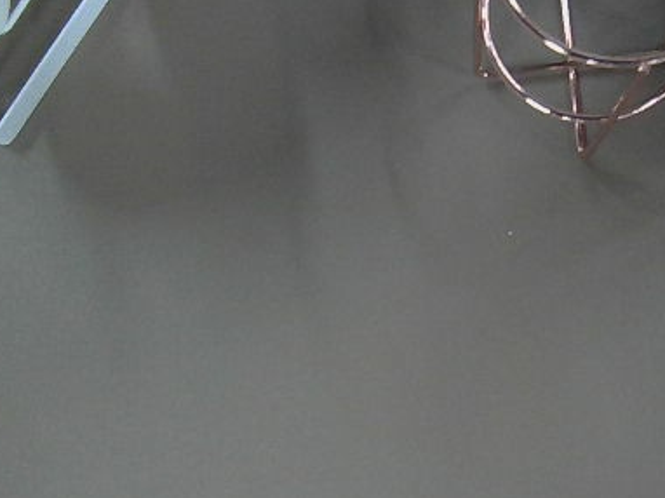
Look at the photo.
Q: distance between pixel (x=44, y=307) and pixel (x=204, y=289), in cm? 7.7 cm
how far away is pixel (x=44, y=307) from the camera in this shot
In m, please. 0.397 m
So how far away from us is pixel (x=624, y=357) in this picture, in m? 0.350 m
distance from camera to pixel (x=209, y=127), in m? 0.397 m
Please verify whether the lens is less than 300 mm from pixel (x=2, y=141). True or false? false
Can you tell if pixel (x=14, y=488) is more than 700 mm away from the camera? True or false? false
